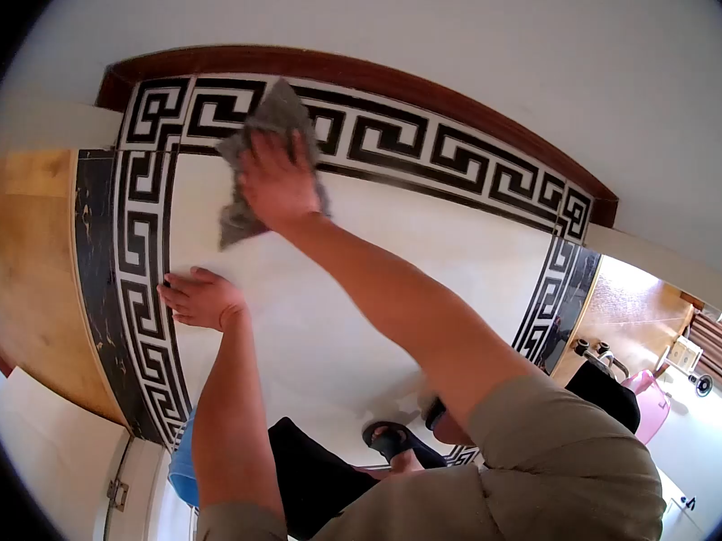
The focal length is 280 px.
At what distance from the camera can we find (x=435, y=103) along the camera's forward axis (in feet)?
1.22

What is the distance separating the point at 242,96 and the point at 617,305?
1.32m

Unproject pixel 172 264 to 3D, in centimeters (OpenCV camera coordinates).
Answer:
(-33.2, -0.8, 40.6)

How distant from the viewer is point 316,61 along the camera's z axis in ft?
0.96

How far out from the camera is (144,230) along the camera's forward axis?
37.7 centimetres

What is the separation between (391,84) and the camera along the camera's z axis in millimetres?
345

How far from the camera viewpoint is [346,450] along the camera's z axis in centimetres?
64.7

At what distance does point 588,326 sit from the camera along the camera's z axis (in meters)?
0.74

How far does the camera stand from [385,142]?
1.321 ft

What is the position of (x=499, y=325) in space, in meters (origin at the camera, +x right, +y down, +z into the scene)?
(0.363, 0.148, 0.658)

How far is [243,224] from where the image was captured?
412 mm

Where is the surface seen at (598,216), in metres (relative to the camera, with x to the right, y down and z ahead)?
(0.626, -0.141, 0.522)

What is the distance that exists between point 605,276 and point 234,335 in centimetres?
103.1

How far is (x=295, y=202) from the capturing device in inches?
14.22

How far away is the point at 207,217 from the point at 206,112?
0.555 feet
